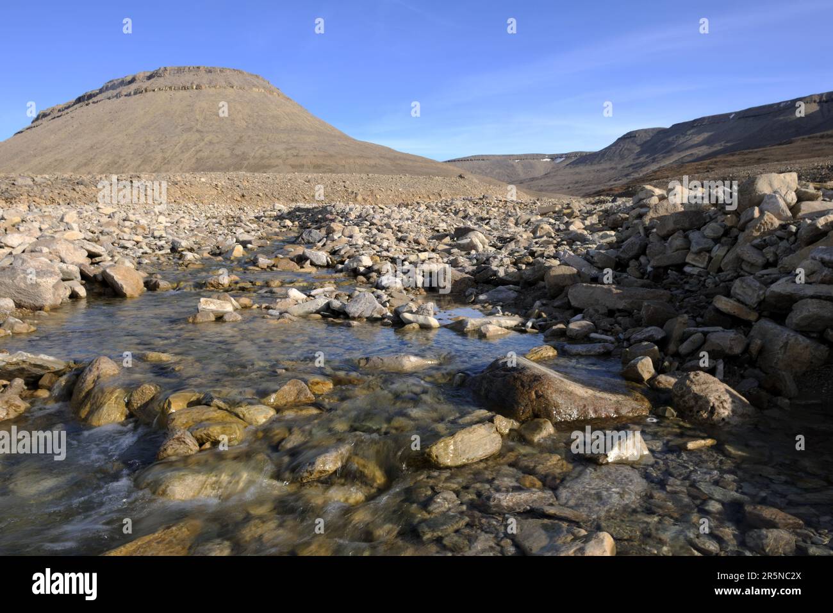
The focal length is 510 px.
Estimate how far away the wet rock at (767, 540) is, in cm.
322.9
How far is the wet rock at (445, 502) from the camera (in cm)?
373.4
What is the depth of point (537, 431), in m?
4.832
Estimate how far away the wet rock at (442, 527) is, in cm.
346.9
